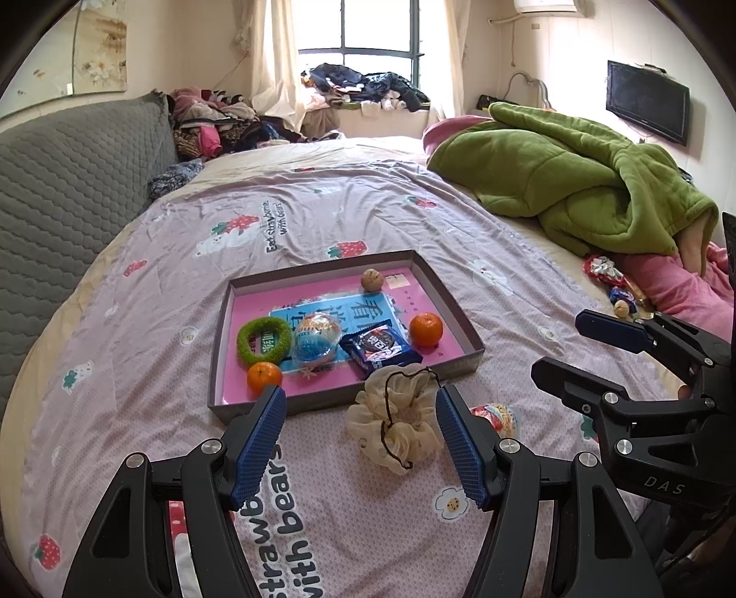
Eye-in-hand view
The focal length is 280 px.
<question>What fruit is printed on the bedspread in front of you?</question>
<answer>Strawberries.</answer>
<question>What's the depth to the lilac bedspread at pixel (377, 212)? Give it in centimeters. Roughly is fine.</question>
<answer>61 centimeters</answer>
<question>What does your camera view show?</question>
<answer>A bed in a bright bedroom holds a shallow tray of small items, with a rumpled green blanket to the right, piles of clothes near the window and black gripper jaws in the foreground.</answer>
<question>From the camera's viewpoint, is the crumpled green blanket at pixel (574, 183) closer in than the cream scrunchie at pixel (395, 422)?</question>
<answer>nope</answer>
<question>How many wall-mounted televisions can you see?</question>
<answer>I can see one wall-mounted television.</answer>
